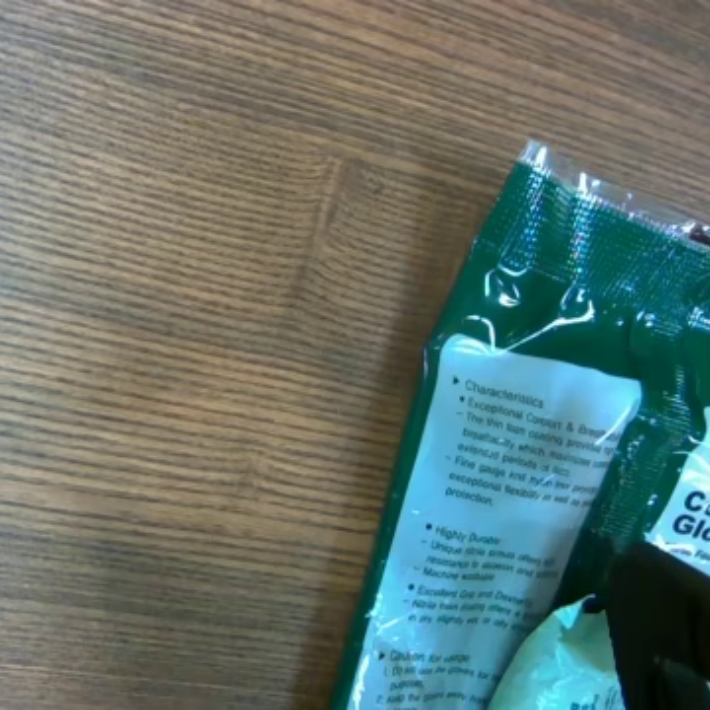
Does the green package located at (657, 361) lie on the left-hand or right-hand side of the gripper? right
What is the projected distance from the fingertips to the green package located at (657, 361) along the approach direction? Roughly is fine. about 7 cm
